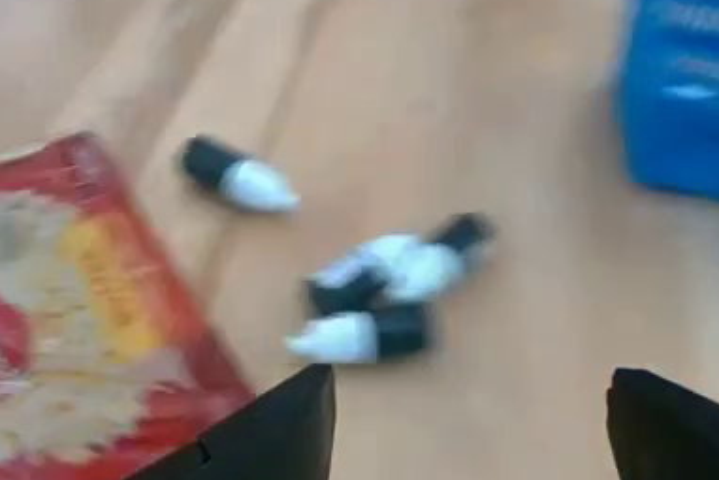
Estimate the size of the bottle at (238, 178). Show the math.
Physical size ≈ 4.9 cm
Edge pixels: (182, 153), (296, 204)
Size in the image = sqrt((296 - 182)^2 + (204 - 153)^2) = 125 px
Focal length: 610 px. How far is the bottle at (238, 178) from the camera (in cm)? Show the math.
Depth = focal length * physical size / size in the image = 610 * 4.9 / 125 = 23.9 cm
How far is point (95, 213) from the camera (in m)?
0.218
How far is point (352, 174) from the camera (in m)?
0.266
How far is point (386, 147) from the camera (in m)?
0.278
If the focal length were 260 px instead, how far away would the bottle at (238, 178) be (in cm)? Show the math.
Depth = focal length * physical size / size in the image = 260 * 4.9 / 125 = 10.2 cm
